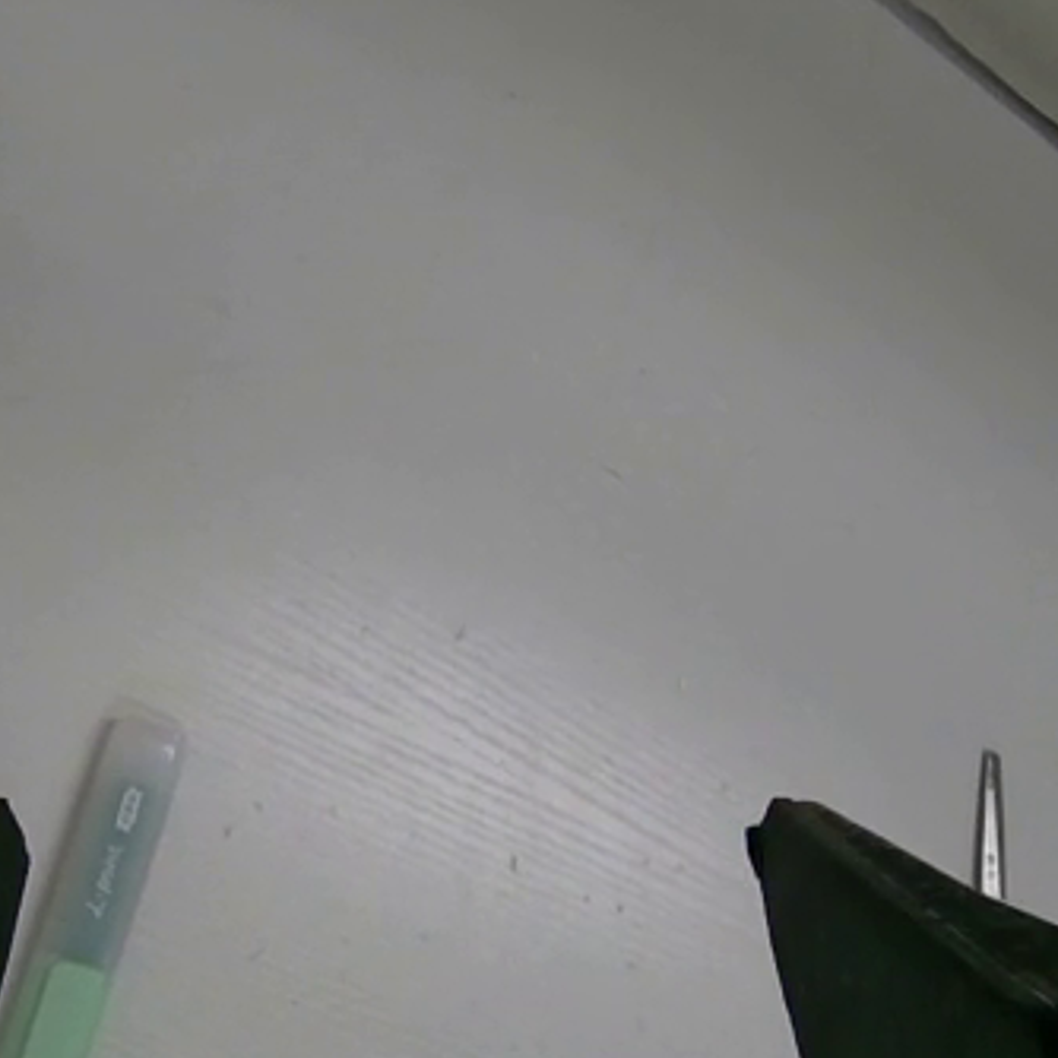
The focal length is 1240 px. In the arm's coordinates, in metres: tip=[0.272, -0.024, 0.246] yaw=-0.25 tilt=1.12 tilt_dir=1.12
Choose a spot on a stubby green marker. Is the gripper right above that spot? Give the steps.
Stubby green marker: at (83, 926)
Where the gripper would land: (117, 887)
Gap right in the picture ≈ -0.010 m
Gap up in the picture ≈ -0.011 m
Picture right, in the arm's axes = (cos(yaw), sin(yaw)) = (cos(-0.25), sin(-0.25)) = (0.969, -0.247)
Picture up, in the arm's axes = (-sin(yaw), cos(yaw)) = (0.247, 0.969)
Move = gap right × picture right + gap up × picture up = -0.010 × (0.969, -0.247) + (-0.011) × (0.247, 0.969) = (-0.012, -0.008) m
New position = tip + move = (0.272, -0.024) + (-0.012, -0.008) = (0.260, -0.032) m
Distance to move = √((-0.012)² + (-0.008)²) = 0.014 m
Lined up (within 0.02 m)? 0.014 < 0.02, so yes
